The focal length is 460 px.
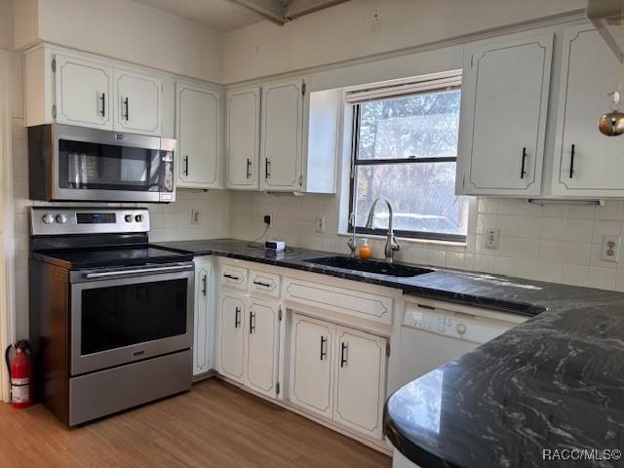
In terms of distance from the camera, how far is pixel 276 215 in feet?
12.1

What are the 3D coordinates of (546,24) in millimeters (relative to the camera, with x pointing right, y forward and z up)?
(1090, 2125, 972)

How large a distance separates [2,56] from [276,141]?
1743 millimetres

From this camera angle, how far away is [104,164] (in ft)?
9.36

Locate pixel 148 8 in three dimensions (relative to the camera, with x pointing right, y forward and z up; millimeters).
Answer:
(-1104, 3090, 1526)

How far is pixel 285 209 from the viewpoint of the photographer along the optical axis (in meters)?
3.62

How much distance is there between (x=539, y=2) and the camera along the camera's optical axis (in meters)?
2.11

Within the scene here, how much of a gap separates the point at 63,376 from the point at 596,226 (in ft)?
9.55

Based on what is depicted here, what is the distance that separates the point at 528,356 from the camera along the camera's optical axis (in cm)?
115

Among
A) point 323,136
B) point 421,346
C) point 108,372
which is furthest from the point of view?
point 323,136

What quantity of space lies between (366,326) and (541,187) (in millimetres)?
1090

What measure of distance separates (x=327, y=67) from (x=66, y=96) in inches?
63.2

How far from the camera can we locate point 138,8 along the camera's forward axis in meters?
3.04

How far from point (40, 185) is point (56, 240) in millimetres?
365

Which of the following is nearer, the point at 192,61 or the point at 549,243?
the point at 549,243

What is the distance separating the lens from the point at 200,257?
3.15m

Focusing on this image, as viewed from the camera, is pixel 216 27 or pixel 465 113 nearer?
pixel 465 113

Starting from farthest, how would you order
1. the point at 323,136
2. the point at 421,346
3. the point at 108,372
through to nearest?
the point at 323,136 → the point at 108,372 → the point at 421,346

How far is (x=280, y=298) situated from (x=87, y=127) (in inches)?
62.3

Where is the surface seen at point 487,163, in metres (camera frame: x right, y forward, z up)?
(0.87, 2.26, 0.35)

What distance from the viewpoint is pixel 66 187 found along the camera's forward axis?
2.67 metres

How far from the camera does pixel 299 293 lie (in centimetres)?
270

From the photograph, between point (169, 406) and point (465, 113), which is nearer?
point (465, 113)
